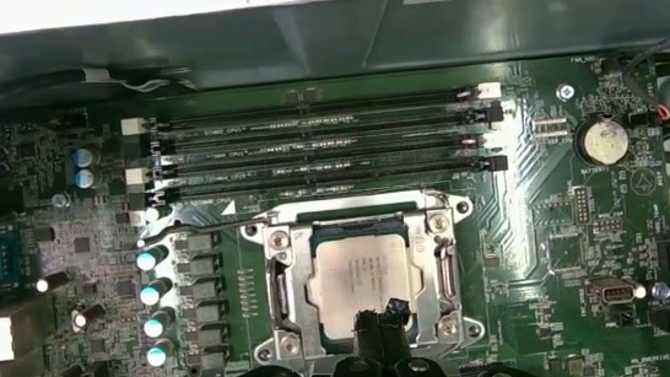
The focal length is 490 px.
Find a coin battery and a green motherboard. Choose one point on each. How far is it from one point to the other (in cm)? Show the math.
Coin battery: pixel (600, 140), depth ≈ 21.6 cm
Green motherboard: pixel (549, 246), depth ≈ 22.1 cm
Offset in the image plane ≈ 5.3 cm
Depth offset = 22.1 - 21.6 = 0.5 cm
Distance = sqrt(offset in the image plane^2 + depth offset^2) = sqrt(5.3^2 + 0.5^2) = 5.3 cm
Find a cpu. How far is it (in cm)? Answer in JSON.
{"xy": [362, 274], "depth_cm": 21.0}
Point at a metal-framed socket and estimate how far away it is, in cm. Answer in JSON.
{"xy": [280, 272], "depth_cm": 21.3}
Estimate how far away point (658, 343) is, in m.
0.223
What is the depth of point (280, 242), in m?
0.212
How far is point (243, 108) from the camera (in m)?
0.217
